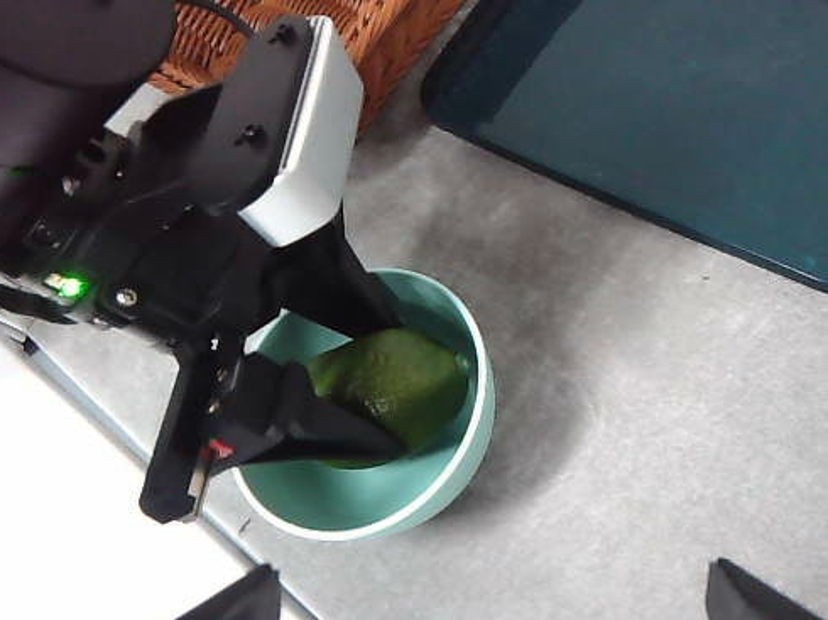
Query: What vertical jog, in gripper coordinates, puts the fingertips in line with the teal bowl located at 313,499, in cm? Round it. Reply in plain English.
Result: In the end effector's frame, the vertical correction needed to align with the teal bowl located at 313,499 is 9 cm down.
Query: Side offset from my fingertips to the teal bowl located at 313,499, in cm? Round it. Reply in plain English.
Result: The left/right gap between the gripper fingers and the teal bowl located at 313,499 measures 8 cm left.
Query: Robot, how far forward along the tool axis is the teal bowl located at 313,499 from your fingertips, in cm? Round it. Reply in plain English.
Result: Along where the gripper points, the separation between its tips and the teal bowl located at 313,499 is 19 cm.
